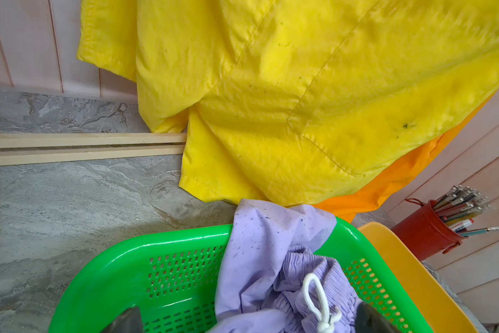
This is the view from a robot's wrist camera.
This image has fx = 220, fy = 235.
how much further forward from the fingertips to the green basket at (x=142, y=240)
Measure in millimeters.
96
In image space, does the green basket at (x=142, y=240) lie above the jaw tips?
yes
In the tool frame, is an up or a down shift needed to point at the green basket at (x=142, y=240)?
down
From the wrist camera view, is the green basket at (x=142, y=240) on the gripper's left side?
yes
